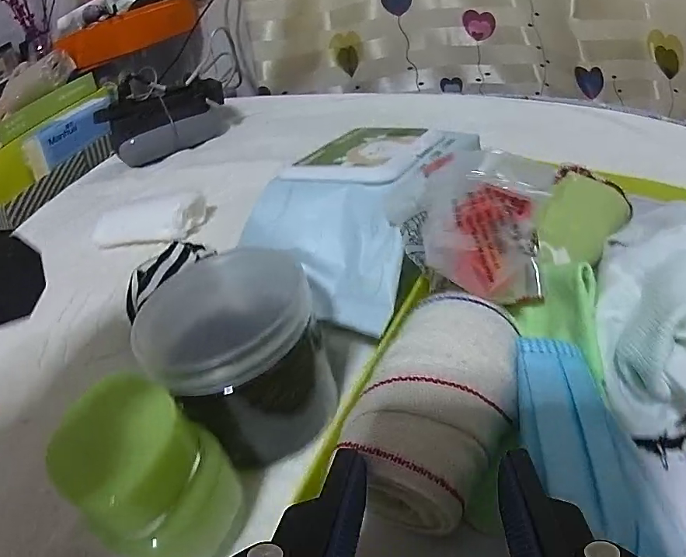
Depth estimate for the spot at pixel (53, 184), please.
It's roughly 575 mm from the lens.
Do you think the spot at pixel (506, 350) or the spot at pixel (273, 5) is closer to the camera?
The spot at pixel (506, 350) is closer to the camera.
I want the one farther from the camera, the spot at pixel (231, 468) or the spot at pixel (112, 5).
The spot at pixel (112, 5), it's more distant.
